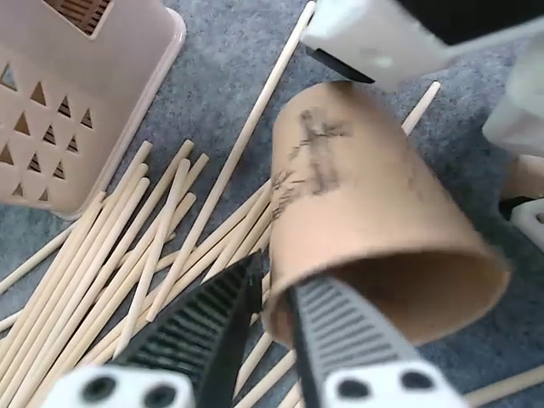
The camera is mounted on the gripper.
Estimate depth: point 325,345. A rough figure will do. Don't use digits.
Nine centimetres
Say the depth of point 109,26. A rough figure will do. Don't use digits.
Nineteen centimetres
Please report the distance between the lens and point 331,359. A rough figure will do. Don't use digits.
Eight centimetres
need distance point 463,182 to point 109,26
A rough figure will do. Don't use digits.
Eighteen centimetres
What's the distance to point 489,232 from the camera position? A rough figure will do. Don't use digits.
Seventeen centimetres
